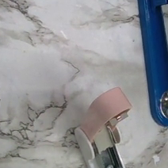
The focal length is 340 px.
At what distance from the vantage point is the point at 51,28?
0.262 metres

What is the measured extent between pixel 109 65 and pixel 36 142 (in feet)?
0.273

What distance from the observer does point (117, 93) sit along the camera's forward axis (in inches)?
8.40

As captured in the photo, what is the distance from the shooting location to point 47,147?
268mm

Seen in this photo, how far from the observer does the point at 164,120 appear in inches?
11.77

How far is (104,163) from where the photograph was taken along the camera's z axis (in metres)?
0.270

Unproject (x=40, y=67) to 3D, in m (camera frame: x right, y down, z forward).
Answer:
(-0.033, -0.013, 0.261)

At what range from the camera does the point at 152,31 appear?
11.25 inches

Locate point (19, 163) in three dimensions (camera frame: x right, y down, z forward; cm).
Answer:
(-4.6, 5.7, 26.1)

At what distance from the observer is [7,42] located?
25.0cm

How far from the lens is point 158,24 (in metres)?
0.286

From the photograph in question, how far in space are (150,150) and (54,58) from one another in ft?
0.388

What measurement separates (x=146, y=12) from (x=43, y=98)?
4.39 inches

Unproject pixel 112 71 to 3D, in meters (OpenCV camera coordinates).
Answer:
(0.024, -0.011, 0.285)

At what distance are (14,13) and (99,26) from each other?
6.9 cm

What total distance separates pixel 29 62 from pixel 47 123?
49 millimetres

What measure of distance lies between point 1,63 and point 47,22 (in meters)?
0.046

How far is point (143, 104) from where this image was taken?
29.9 cm
